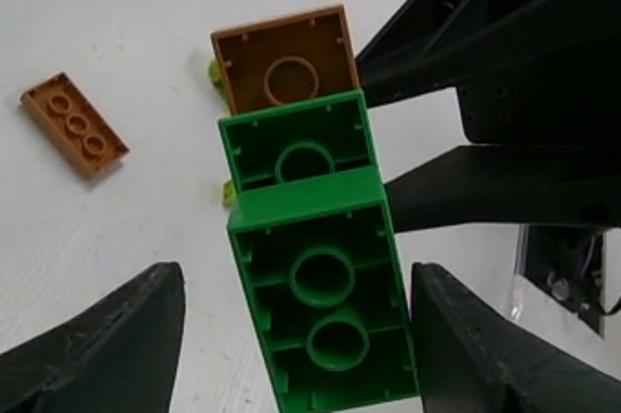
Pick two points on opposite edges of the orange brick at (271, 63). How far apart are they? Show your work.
Actual size: about 3.0 cm
Edges: (223, 74), (349, 47)
Apparent size = sqrt((349 - 223)^2 + (74 - 47)^2) = 129 px
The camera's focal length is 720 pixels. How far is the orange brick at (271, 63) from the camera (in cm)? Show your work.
Depth = focal length * actual size / apparent size = 720 * 3.0 / 129 = 16.7 cm
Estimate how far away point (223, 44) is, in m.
0.17
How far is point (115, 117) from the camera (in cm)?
46.2
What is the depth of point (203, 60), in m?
0.53
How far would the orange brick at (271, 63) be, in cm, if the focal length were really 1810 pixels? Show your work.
Depth = focal length * actual size / apparent size = 1810 * 3.0 / 129 = 42.1 cm
